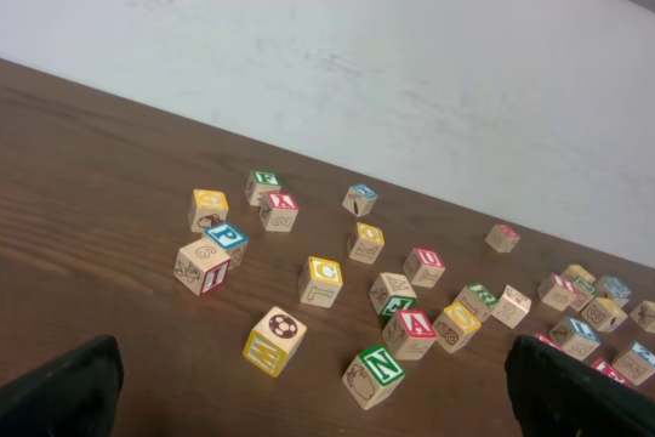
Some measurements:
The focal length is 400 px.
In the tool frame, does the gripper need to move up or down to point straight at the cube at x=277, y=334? Down
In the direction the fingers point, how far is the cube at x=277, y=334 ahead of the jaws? ~138 millimeters
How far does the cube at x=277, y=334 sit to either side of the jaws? Left by 23 millimeters
